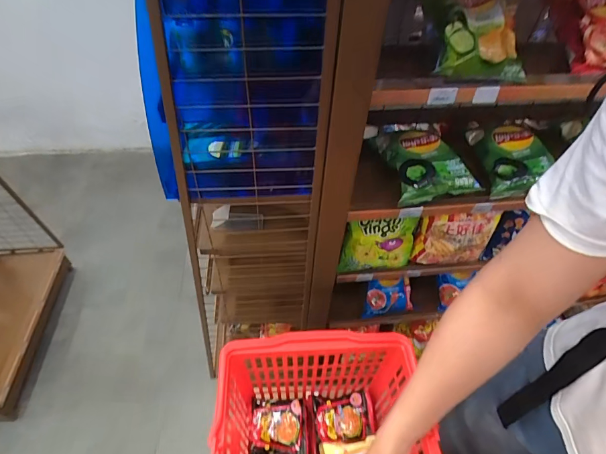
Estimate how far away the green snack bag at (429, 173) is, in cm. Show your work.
Edge pixels: (398, 205), (480, 185)
Real size ≈ 17.0 cm
Size in the image = √((480 - 398)² + (205 - 185)²) = 84 px
Focal length ≈ 370 px
Depth = focal length · real size / size in the image = 370 · 17.0 / 84 = 74.9 cm
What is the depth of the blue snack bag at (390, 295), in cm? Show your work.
Edge pixels: (364, 304), (412, 304)
Real size ≈ 14.0 cm
Size in the image = 412 - 364 = 48 px
Depth = focal length · real size / size in the image = 370 · 14.0 / 48 = 107.9 cm
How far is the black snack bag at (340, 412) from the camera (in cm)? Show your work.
Edge pixels: (314, 414), (373, 414)
Real size ≈ 10.3 cm
Size in the image = 373 - 314 = 59 px
Depth = focal length · real size / size in the image = 370 · 10.3 / 59 = 64.6 cm
